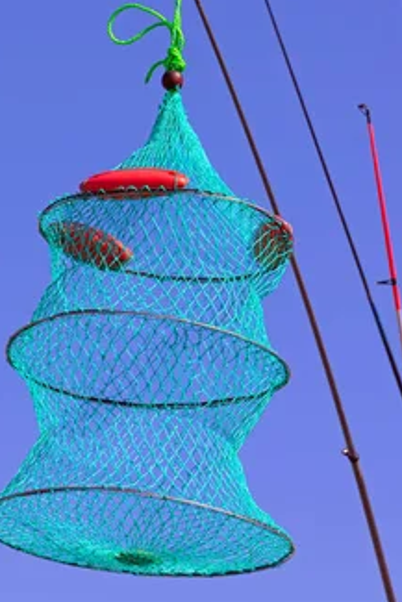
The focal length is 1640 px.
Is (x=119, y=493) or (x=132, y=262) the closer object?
(x=119, y=493)

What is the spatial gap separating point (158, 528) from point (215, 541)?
18cm

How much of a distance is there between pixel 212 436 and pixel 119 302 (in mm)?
535

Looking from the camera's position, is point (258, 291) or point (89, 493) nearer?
point (89, 493)

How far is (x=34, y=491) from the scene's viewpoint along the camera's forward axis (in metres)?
4.50

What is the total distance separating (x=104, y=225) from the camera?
5.29 meters

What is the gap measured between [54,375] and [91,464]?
0.36 metres

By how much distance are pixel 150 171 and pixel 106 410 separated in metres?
0.89

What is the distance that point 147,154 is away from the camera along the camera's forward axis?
526 cm

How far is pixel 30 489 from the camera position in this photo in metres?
4.65

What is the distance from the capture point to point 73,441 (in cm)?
529

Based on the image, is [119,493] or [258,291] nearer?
[119,493]

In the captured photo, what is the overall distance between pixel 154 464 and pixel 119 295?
594mm

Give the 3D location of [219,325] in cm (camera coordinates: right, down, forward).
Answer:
(6, 8, 536)

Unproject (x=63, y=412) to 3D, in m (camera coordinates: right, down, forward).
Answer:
(-0.45, 0.36, 5.40)

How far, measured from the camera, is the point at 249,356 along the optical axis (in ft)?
17.3

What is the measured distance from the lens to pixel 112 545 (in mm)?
4983

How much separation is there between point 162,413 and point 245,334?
375 millimetres

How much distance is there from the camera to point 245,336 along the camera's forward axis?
17.2 feet

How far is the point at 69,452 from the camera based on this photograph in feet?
17.1

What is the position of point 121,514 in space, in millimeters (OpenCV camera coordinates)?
(-236, 630, 4889)
